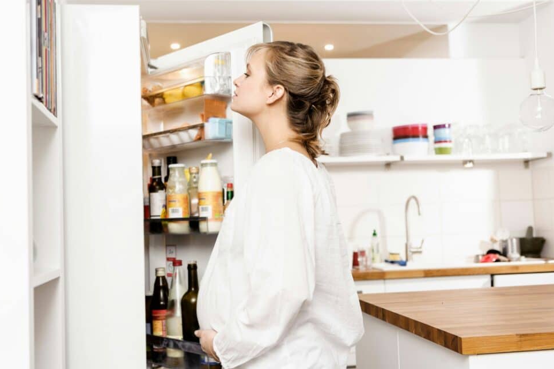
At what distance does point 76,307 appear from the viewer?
5.35 ft

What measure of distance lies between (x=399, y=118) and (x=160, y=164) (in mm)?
2296

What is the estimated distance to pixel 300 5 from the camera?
362 centimetres

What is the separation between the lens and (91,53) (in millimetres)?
1665

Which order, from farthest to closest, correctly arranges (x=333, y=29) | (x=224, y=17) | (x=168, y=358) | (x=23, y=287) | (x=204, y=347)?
(x=333, y=29), (x=224, y=17), (x=168, y=358), (x=204, y=347), (x=23, y=287)

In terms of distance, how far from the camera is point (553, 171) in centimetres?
390

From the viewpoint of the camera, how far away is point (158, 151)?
89.4 inches

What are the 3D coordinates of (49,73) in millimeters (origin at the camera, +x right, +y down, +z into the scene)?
(-539, -262, 1418)

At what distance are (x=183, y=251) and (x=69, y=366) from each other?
2.22ft

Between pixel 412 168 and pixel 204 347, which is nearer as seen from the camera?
pixel 204 347

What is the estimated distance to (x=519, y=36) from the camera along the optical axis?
4235mm

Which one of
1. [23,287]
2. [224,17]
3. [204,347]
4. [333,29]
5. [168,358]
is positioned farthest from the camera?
[333,29]

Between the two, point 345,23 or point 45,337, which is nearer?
point 45,337

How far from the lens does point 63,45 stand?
165 centimetres

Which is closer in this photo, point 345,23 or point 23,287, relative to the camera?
point 23,287

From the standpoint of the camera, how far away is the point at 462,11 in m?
3.79

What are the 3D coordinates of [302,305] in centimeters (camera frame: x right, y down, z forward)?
(6, 27, 133)

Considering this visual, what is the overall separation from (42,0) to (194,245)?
43.4 inches

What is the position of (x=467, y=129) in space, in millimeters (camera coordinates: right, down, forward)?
(1276, -369, 4048)

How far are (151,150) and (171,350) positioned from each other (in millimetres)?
723

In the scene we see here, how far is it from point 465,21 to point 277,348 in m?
3.40

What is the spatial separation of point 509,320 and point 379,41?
351cm

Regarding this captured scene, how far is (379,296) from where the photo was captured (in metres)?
2.35
